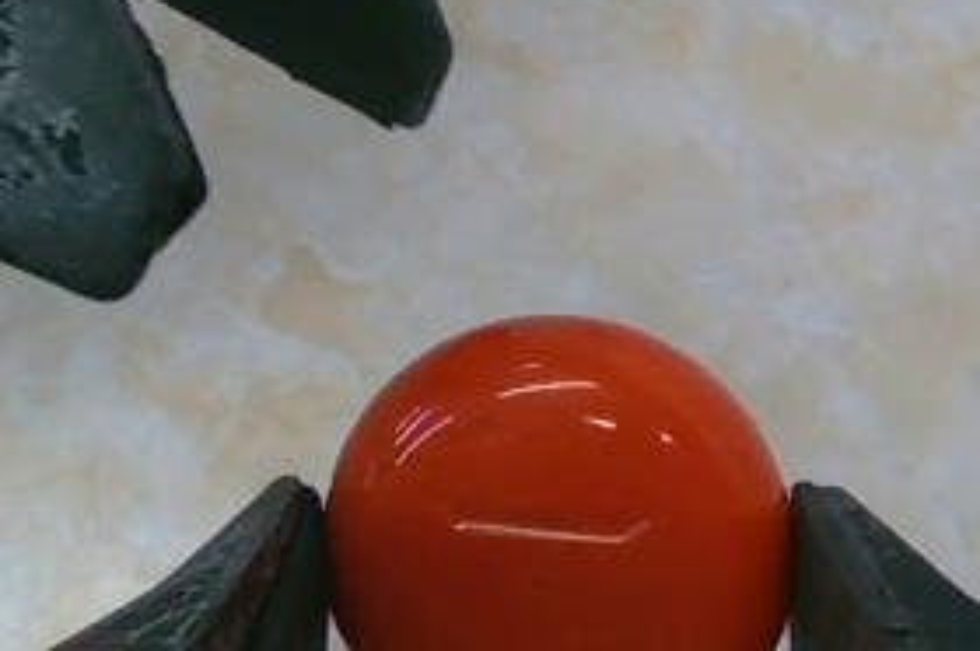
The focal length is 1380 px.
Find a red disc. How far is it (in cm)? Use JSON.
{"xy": [558, 505], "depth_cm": 13.2}
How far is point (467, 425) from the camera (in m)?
0.133
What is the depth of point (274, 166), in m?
0.434
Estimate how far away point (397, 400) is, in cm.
13.8
